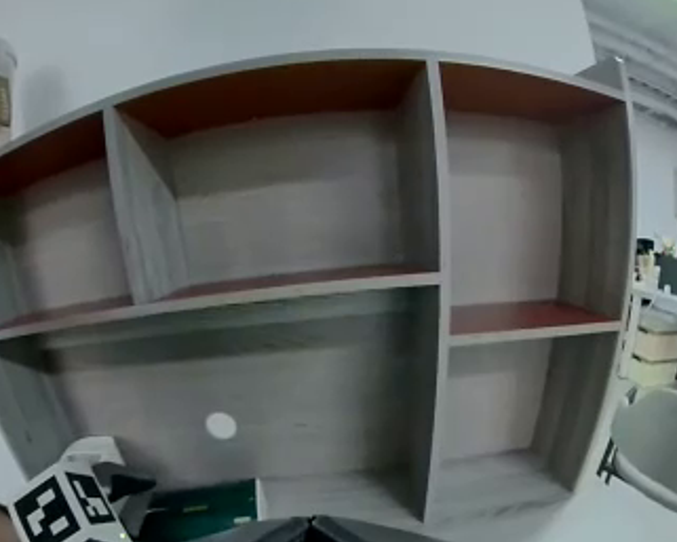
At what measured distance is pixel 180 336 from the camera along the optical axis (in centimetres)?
42.6

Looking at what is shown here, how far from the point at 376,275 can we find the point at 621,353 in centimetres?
34.5

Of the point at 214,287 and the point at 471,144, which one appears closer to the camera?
the point at 214,287

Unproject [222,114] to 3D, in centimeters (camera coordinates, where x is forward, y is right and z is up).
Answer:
(37.4, -13.6, 19.4)

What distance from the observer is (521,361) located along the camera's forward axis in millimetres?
464

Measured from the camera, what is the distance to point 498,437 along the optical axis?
18.77 inches

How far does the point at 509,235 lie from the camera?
0.45m

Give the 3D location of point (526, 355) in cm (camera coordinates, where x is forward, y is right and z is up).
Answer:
(46.3, 30.5, -12.3)

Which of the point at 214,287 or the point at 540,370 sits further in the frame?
the point at 540,370

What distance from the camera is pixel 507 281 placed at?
0.45 m

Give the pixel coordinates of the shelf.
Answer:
(431, 239)

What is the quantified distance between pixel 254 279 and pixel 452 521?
42.9 cm

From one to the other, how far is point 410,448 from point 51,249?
2.086ft

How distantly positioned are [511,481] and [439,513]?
0.14 m

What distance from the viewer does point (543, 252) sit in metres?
0.45

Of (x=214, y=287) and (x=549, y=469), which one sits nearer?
(x=214, y=287)

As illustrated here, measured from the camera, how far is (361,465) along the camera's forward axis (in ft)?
1.53

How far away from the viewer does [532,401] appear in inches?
18.61
